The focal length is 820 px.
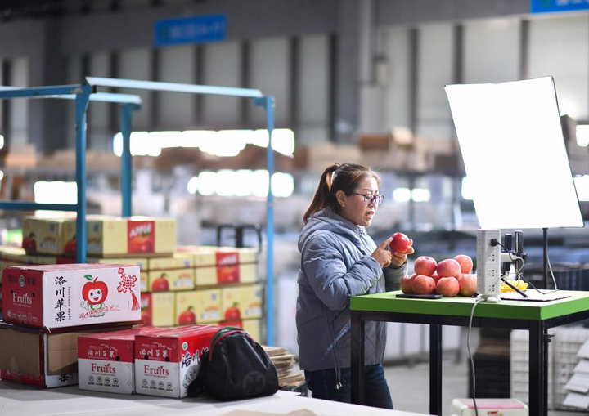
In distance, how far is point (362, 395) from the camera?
10.8ft

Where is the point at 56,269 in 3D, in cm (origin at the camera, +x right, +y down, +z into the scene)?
(-106, 27, 363)

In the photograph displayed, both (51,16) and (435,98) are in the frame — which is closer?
(435,98)

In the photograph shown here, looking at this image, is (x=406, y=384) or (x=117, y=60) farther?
(x=117, y=60)

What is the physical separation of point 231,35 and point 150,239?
44.2 feet

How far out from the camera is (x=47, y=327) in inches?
138

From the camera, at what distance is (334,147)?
11.4 meters

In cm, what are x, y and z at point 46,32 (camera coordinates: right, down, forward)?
(-650, -460, 2142)

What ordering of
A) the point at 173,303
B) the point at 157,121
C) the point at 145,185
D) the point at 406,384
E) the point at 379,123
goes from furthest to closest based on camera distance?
the point at 157,121, the point at 379,123, the point at 145,185, the point at 406,384, the point at 173,303

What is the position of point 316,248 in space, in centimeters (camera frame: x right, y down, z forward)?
(9, 17, 344)

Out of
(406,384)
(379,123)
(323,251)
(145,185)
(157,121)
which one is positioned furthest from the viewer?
(157,121)

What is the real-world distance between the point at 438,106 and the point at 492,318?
14.3m

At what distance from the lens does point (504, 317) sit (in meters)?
2.95

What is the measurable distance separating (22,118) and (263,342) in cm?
1799

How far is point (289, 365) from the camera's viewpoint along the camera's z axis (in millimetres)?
4555

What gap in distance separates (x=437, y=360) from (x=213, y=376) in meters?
1.13

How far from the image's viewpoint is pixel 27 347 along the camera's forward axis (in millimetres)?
3562

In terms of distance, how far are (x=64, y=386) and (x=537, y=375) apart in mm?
1984

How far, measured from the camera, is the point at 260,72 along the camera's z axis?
1902 centimetres

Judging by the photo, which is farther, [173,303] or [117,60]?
[117,60]

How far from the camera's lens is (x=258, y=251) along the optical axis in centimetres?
671

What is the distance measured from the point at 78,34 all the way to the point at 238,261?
16.6m

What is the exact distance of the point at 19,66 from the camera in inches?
892
